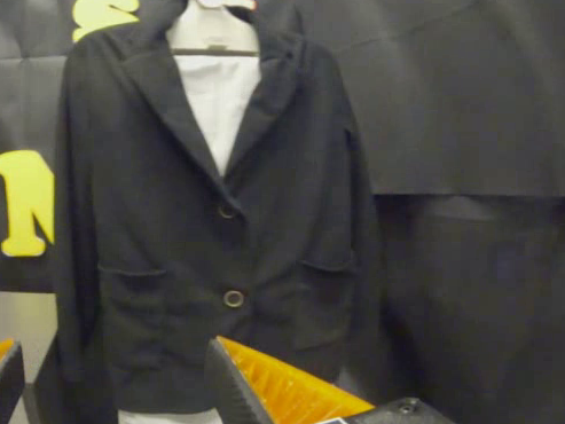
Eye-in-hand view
(1) What's the depth of the white mannequin torso near <218, 94> in this frame?
Solution: About 46.5 cm
(2) Is it the case that the spot at pixel <99, 5> lies farther from the camera than the black jacket near <210, 230>?
Solution: Yes
(3) Report the depth value at the spot at pixel <315, 196>.
Solution: About 50.3 cm
(4) Tell me the distance from the viewpoint to the spot at pixel <15, 308>.
Solution: About 46.7 cm
(5) The spot at pixel <251, 101> or the spot at pixel <416, 205>: which one is nearer the camera?
Solution: The spot at pixel <251, 101>
(6) Estimate the camera's range to the spot at pixel <163, 13>.
Solution: About 43.8 cm
(7) Depth estimate for the spot at pixel <242, 291>, please.
Solution: About 45.7 cm
(8) Between the white mannequin torso near <218, 94> and the black jacket near <210, 230>, how far is it?
Solution: About 20.5 cm
